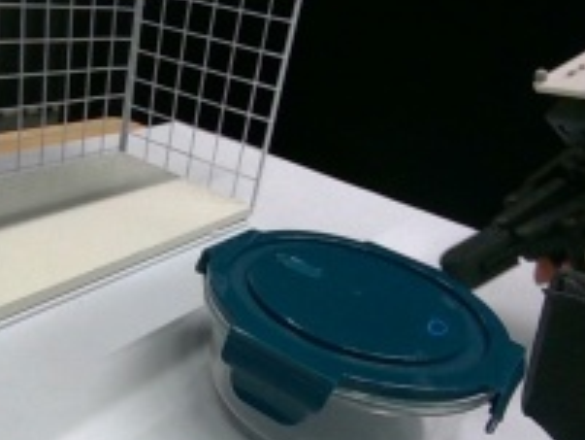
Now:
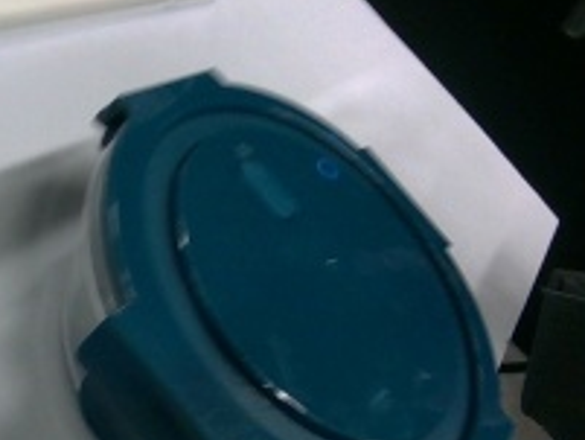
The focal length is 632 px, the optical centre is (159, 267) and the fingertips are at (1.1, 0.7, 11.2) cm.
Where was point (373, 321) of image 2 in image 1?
[391, 309]
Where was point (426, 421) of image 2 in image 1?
[451, 346]
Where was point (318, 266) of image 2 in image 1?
[349, 295]
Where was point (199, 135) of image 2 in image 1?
[254, 256]
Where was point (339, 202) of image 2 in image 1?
[352, 265]
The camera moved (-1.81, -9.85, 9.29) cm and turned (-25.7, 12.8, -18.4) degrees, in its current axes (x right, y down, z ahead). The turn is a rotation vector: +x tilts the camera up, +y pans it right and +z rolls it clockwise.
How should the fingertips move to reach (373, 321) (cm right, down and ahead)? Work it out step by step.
Same point in image 1: (391, 309)
Lens distortion: small
With the camera's turn undone = (391, 309) rotated by (25.7, -12.8, 18.4) degrees = (269, 74)
Shift in y = 74 - 321 = -247 px
Pixels from centre = 74 - 267 = -193 px
Depth = (focal length * move down - pixels from centre * move ahead) / shift = (632 * (-9.85) - (-193) * 9.29) / (-247) = (-6225.2 - (-1792.97)) / (-247) = -4432.23 / (-247) = 17.9 cm
Right of the camera = (x - centre x) * depth / focal length = (373 - 159) * 17.9 / 632 = 6.1 cm
Down from the camera = (y - centre y) * depth / focal length = (321 - 267) * 17.9 / 632 = 1.5 cm
From the fingertips = (right, down, depth) - fingertips = (6.1, 1.5, 17.9) - (1.1, 0.7, 11.2) = (5.0, 0.8, 6.7) cm
Would closing now pinch that exact spot? no
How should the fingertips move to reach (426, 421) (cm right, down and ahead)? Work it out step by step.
Same point in image 1: (451, 346)
Lens distortion: small
With the camera's turn undone = (451, 346) rotated by (25.7, -12.8, 18.4) degrees = (305, 127)
Shift in y = 127 - 421 = -294 px
Pixels from centre = 127 - 267 = -140 px
Depth = (focal length * move down - pixels from centre * move ahead) / shift = (632 * (-9.85) - (-140) * 9.29) / (-294) = (-6225.2 - (-1300.6)) / (-294) = -4924.6 / (-294) = 16.8 cm
Right of the camera = (x - centre x) * depth / focal length = (426 - 159) * 16.8 / 632 = 7.1 cm
Down from the camera = (y - centre y) * depth / focal length = (421 - 267) * 16.8 / 632 = 4.1 cm
From the fingertips = (right, down, depth) - fingertips = (7.1, 4.1, 16.8) - (1.1, 0.7, 11.2) = (6.0, 3.4, 5.6) cm
Would closing now pinch that exact spot? no
